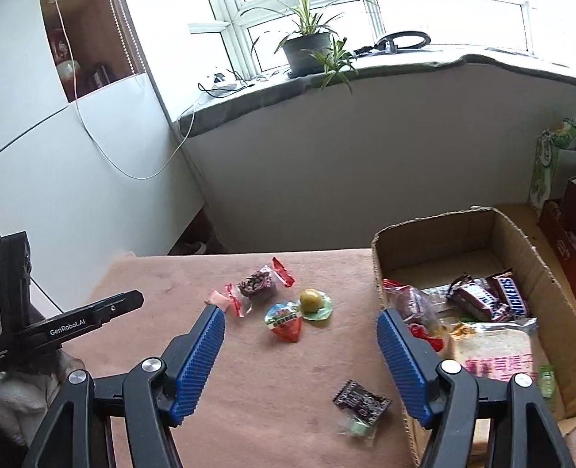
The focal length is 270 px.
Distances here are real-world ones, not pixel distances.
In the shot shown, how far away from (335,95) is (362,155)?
0.603ft

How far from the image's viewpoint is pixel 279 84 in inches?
25.22

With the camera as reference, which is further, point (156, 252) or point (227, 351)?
point (156, 252)

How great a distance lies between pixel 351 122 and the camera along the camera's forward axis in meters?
0.660

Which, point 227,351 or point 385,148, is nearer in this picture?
point 227,351

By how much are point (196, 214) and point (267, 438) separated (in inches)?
32.46

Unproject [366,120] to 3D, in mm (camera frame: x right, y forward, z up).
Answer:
(201, 646, 295)

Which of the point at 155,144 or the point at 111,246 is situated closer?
the point at 111,246

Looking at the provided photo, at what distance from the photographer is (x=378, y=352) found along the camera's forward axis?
24.5 cm

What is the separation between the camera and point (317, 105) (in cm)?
65.1

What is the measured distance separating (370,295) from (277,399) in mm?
159

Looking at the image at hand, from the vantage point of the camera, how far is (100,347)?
0.354m

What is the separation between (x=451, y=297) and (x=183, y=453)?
33.1 cm

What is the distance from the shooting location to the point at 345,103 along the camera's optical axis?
63.1cm

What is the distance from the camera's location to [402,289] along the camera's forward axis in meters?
0.242

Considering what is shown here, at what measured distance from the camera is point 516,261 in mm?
223

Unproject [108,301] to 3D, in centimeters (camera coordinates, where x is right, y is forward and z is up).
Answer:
(-17.0, 21.0, -6.2)
